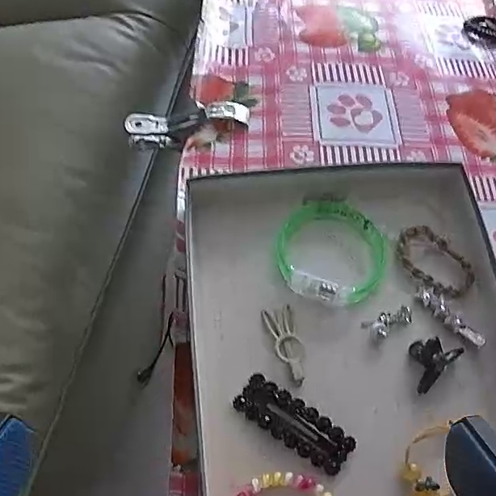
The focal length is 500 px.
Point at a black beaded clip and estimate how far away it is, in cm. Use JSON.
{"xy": [295, 426], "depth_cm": 29.4}
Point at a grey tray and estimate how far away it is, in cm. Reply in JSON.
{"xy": [206, 240], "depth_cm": 35.4}
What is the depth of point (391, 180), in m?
0.354
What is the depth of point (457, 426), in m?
0.103
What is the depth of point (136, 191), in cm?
56.4
